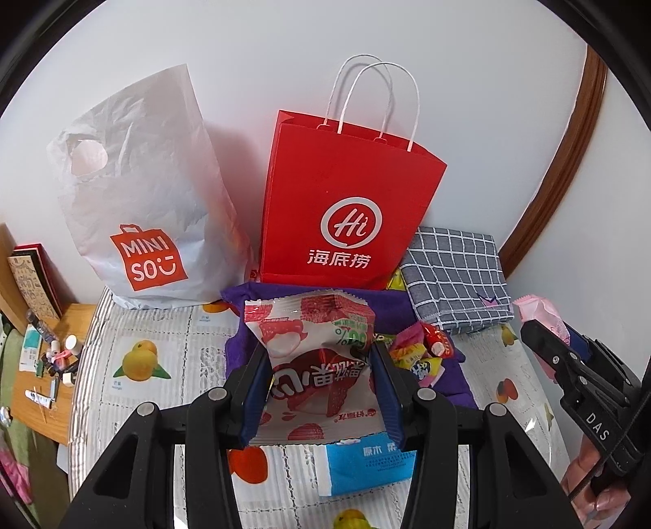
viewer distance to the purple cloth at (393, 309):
42.7 cm
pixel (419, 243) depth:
48.1 cm
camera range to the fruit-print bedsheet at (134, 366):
25.3 cm
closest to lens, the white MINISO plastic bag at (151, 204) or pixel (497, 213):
The white MINISO plastic bag at (151, 204)
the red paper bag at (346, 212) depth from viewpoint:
30.7 cm
